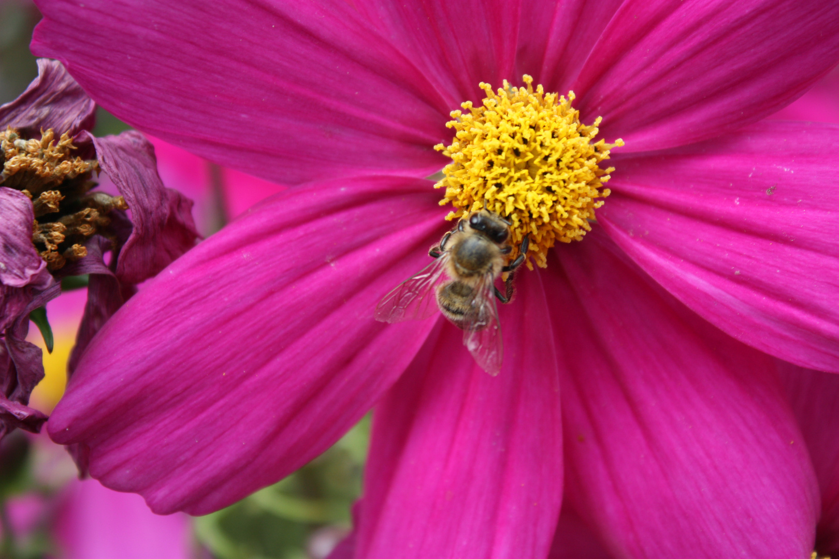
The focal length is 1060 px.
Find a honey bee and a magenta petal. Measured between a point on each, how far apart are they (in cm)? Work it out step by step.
Honey bee: pixel (462, 285), depth: about 12.1 cm
Magenta petal: pixel (254, 344), depth: about 11.6 cm
Difference in the image plane: about 2.4 cm
Depth difference = 12.1 - 11.6 = 0.5 cm
Straight-line distance = sqrt(difference in the image plane^2 + depth difference^2) = sqrt(2.4^2 + 0.5^2) = 2.5 cm
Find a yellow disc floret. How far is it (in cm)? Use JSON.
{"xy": [527, 166], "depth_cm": 11.7}
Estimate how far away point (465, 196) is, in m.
0.119
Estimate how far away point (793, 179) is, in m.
0.115
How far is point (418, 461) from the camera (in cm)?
12.5
